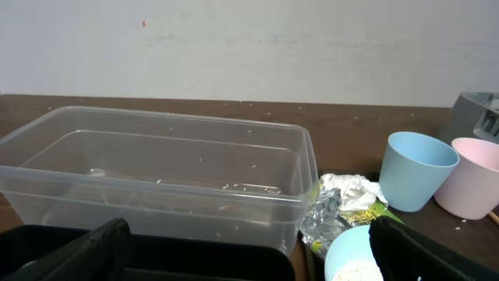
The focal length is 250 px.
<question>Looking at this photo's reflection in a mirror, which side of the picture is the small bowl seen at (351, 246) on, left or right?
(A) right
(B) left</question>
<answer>B</answer>
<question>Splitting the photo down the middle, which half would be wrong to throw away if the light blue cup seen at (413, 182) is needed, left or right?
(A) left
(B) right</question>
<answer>B</answer>
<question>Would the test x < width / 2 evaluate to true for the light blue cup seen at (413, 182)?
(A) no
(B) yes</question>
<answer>A</answer>
